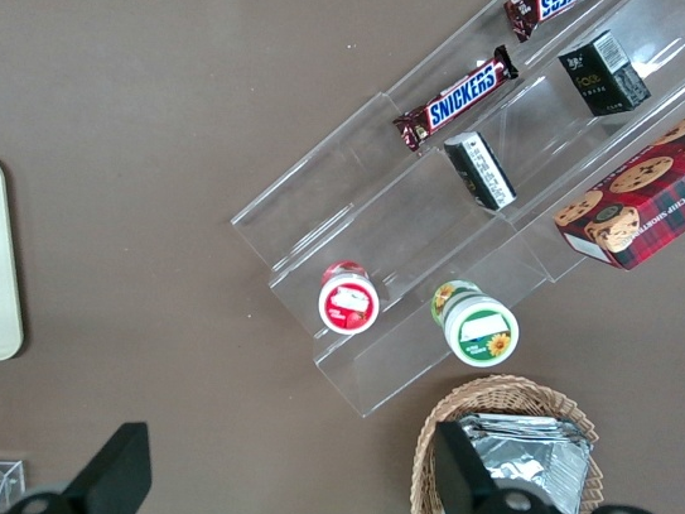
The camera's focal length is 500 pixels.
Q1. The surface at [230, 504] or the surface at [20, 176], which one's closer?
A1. surface at [20, 176]

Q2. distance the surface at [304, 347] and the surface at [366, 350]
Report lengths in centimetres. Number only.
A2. 8.3

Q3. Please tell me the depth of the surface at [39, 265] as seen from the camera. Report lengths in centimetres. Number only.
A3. 59.5

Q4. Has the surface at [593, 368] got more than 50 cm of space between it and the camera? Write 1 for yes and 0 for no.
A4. 1

